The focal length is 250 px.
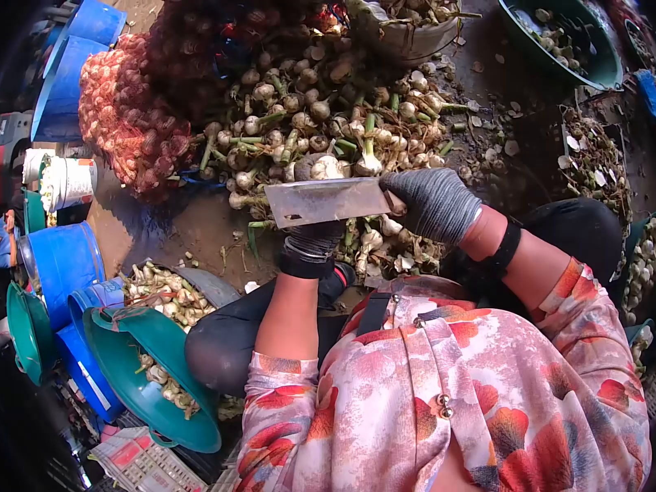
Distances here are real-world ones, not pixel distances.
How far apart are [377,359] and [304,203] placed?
167mm

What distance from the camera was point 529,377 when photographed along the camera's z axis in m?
0.136

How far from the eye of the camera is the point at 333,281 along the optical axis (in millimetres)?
610

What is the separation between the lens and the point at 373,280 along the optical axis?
0.684m

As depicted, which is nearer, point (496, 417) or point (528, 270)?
point (496, 417)

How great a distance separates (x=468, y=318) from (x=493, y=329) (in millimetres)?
32

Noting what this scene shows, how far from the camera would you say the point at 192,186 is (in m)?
0.745

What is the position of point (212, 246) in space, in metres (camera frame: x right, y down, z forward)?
(-0.393, 0.002, 0.797)

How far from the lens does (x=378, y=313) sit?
319mm

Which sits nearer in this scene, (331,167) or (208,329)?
(331,167)

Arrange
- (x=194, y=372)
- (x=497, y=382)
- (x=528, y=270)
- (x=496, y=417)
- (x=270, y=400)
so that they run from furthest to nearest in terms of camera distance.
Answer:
(x=194, y=372)
(x=270, y=400)
(x=528, y=270)
(x=497, y=382)
(x=496, y=417)

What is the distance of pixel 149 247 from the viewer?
88.6 centimetres

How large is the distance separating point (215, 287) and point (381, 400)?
65.0 centimetres

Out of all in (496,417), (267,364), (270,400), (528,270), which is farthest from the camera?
(267,364)

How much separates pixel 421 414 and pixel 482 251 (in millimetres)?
195

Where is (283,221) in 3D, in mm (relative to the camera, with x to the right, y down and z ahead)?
(-42, -23, 233)

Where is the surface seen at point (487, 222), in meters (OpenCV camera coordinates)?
(0.185, -0.028, 0.250)

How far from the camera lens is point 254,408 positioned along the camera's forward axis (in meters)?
0.258

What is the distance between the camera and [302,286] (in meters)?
0.313

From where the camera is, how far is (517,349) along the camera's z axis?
16.8 cm

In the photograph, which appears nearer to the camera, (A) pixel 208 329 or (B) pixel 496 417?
(B) pixel 496 417

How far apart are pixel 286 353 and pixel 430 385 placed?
0.620 feet

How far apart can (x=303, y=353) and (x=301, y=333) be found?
0.099ft
